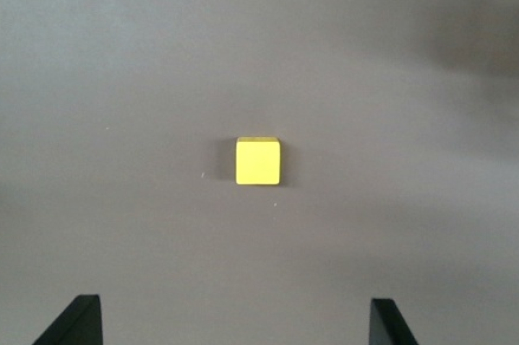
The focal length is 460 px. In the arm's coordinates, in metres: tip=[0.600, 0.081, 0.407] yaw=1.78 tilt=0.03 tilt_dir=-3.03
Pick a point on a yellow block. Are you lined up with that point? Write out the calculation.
Yellow block: at (258, 154)
Spot straight below the gripper: (256, 167)
Offset right in the image: about 0.001 m
Offset up in the image: about 0.015 m
Image right, in the arm's axes = (cos(yaw), sin(yaw)) = (cos(1.78), sin(1.78)) = (-0.208, 0.978)
Image up, in the arm's axes = (-sin(yaw), cos(yaw)) = (-0.978, -0.208)
Move = offset right * image right + offset up * image up = 0.001 * (-0.208, 0.978) + 0.015 * (-0.978, -0.208) = (-0.015, -0.002) m
Target = tip + move = (0.600, 0.081) + (-0.015, -0.002) = (0.585, 0.079) m
Length of the move = sqrt((-0.015)^2 + (-0.002)^2) = 0.015 m
Lined up (within 0.02 m)? 0.015 < 0.02, so yes
